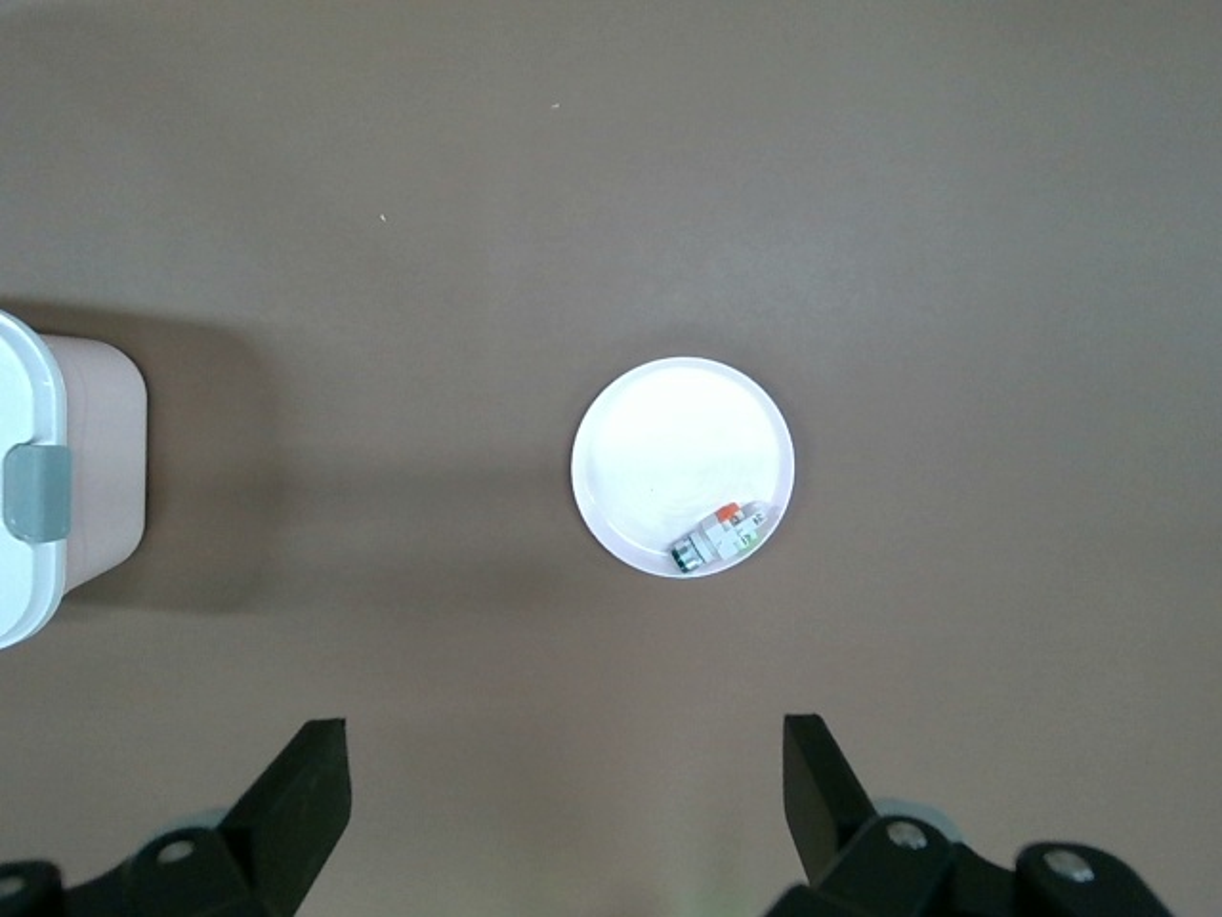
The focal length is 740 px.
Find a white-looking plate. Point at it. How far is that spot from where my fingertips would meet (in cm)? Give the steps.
Where the fingertips would meet: at (566, 730), depth ≈ 16.4 cm
White-looking plate: at (680, 440), depth ≈ 62.4 cm
Forward = object depth - fingertip depth = 62.4 - 16.4 = 46.0 cm
Right of the fingertips ≈ 6.6 cm
Down from the fingertips ≈ -7.8 cm
Distance = √(forward² + right² + down²) = √(46.0² + 6.6² + (-7.8)²) = 47.1 cm
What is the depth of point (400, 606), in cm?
65.1
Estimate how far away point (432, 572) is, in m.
0.646
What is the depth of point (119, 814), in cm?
68.3
